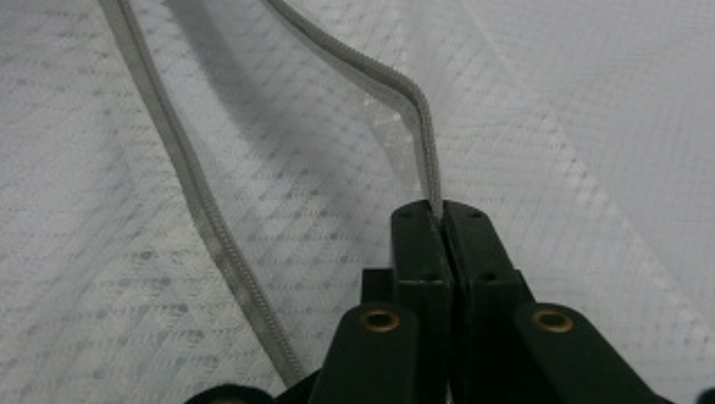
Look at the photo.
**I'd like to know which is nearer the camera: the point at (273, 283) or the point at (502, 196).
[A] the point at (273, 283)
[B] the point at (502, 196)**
A

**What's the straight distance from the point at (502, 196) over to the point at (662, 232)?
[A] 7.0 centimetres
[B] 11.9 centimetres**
A

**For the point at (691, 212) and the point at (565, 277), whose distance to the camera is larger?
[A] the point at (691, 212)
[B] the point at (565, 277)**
A

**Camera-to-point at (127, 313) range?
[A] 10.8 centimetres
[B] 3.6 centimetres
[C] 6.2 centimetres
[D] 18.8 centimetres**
A

